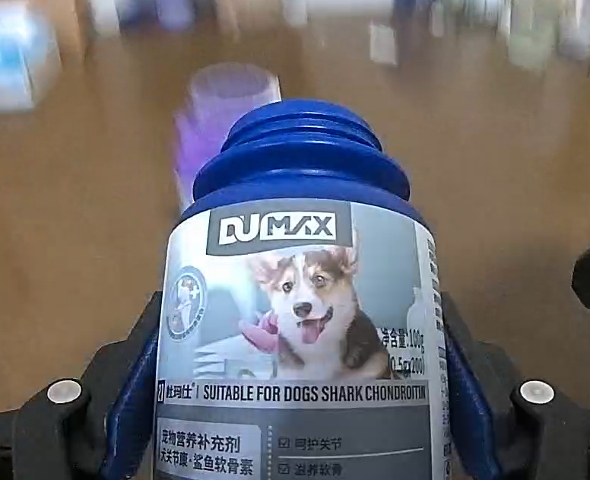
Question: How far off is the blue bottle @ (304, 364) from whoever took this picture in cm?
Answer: Its depth is about 7.6cm.

